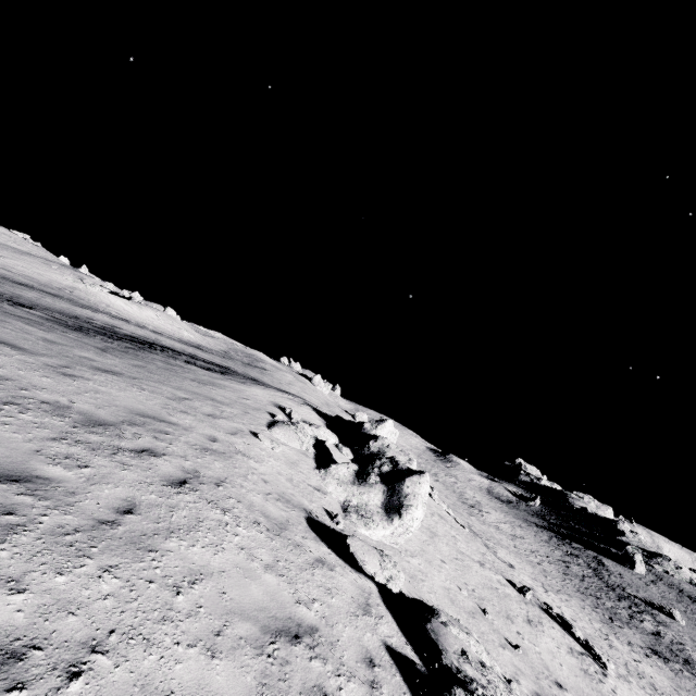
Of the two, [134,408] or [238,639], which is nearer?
[238,639]

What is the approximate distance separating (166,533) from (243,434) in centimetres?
589

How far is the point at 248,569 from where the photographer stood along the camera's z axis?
525 centimetres

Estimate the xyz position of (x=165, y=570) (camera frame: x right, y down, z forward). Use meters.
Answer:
(-2.23, 2.72, 4.25)

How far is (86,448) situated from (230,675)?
426 cm

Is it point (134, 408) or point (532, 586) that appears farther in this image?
point (532, 586)

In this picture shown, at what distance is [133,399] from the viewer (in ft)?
29.5

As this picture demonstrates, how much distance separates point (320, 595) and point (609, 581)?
2474 inches

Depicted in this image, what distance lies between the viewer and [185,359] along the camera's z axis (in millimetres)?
18828

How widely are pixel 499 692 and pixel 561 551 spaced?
62.0 meters

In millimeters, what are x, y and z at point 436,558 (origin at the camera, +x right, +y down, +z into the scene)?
(3400, 8074, 13352)

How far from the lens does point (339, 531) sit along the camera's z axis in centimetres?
920

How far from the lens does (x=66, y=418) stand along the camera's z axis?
6.47 metres

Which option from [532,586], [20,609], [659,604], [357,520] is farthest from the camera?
[659,604]

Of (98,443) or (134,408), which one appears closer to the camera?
(98,443)

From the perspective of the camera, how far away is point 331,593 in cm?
612

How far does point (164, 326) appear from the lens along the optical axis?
135 feet

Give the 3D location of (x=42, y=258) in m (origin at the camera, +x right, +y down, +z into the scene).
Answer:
(-38.08, -11.20, 43.44)

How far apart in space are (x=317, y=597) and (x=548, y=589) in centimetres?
3328

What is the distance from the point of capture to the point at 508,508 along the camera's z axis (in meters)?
73.8

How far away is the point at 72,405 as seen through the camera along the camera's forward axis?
7059mm

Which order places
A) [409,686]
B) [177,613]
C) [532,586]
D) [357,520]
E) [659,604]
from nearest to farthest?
[177,613] < [409,686] < [357,520] < [532,586] < [659,604]

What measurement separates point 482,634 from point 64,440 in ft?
38.0
